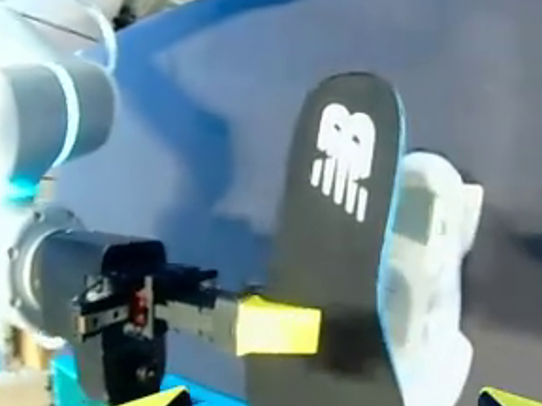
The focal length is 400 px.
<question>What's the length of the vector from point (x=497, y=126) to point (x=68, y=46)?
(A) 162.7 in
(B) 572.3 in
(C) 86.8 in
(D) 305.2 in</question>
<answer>C</answer>
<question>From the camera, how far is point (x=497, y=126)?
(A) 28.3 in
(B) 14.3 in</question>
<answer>B</answer>
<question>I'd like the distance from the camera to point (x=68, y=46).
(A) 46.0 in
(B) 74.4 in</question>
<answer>B</answer>
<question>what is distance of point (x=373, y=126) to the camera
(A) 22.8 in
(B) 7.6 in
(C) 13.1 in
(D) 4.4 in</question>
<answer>B</answer>
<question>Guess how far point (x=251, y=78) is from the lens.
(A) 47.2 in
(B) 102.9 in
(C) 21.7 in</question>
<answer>C</answer>
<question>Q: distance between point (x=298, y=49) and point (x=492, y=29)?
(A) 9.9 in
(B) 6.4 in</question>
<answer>A</answer>
